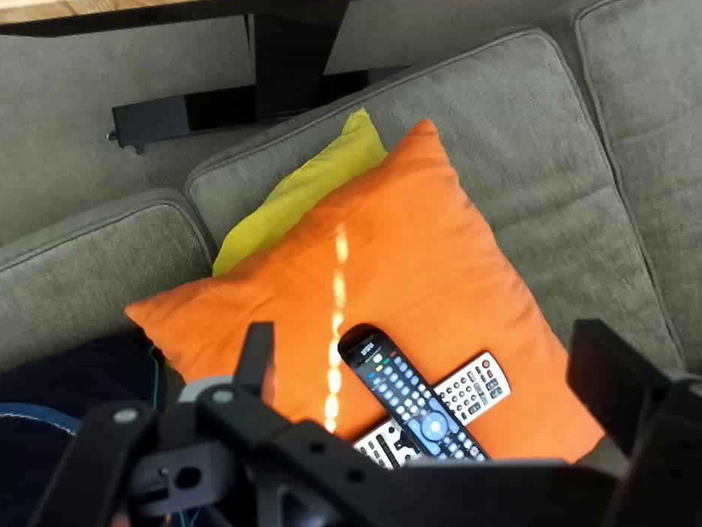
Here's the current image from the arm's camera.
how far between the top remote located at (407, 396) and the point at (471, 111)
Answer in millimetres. 413mm
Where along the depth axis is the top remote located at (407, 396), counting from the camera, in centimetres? 49.6cm
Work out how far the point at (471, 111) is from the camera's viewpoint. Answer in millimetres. 736mm
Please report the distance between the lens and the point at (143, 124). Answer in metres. 0.996m
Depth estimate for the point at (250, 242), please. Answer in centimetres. 61.6cm
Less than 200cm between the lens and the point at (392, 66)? yes
